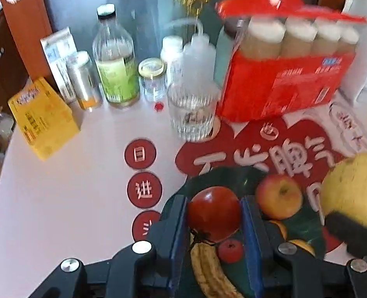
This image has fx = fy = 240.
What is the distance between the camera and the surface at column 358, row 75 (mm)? About 407 mm.
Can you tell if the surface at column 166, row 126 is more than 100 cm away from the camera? No.
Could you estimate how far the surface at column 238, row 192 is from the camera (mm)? About 346 mm.
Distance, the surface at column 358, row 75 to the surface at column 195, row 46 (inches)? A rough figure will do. About 14 in.
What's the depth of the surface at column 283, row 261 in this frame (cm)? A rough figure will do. About 7 cm.
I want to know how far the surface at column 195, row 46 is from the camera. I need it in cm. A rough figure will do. About 40 cm.
